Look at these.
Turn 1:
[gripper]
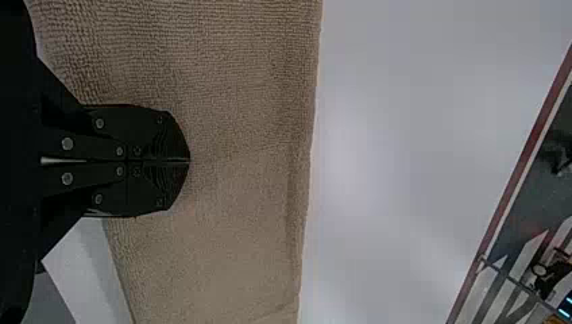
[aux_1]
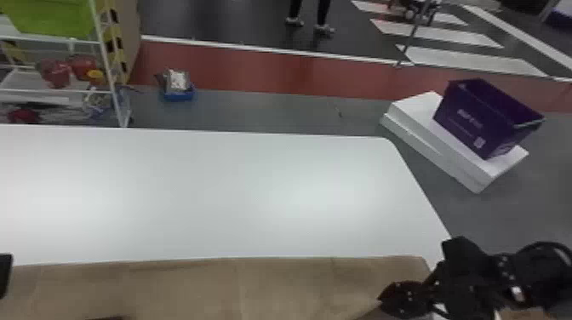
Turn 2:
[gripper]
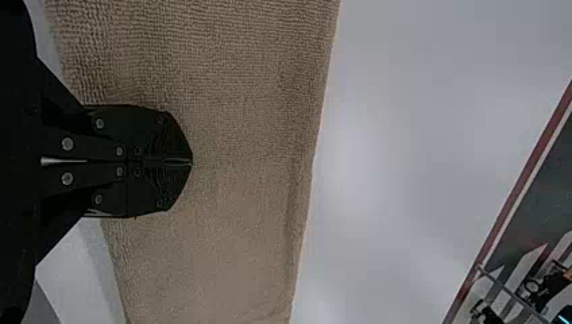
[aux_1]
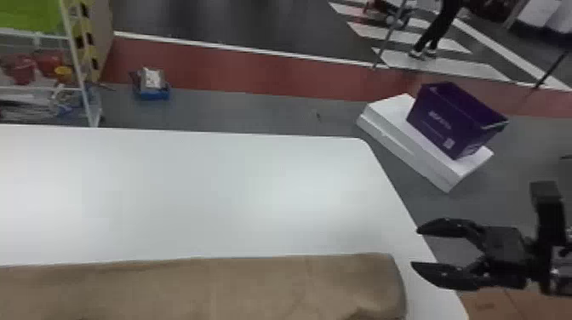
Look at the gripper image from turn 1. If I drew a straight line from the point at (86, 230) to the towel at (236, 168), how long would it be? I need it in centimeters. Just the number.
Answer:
10.9
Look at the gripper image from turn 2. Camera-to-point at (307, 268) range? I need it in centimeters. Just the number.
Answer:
31.4
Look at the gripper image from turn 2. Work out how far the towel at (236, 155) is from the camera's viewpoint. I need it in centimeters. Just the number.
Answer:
21.4
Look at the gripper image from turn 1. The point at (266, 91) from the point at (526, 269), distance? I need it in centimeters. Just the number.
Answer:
540.8
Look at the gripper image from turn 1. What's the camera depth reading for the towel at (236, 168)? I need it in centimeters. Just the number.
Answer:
22.7
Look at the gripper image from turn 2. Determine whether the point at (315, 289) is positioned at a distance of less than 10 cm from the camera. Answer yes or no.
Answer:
No
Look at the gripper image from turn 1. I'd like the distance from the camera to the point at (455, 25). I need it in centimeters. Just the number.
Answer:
26.7
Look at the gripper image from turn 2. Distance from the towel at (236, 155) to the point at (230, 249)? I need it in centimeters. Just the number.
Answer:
9.2
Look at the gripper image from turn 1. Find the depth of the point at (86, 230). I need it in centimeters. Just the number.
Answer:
19.5
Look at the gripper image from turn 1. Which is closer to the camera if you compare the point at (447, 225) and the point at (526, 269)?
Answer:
point at (447, 225)
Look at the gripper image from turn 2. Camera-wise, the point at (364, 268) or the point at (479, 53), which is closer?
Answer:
point at (479, 53)
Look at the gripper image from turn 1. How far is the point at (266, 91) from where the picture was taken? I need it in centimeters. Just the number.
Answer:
21.1
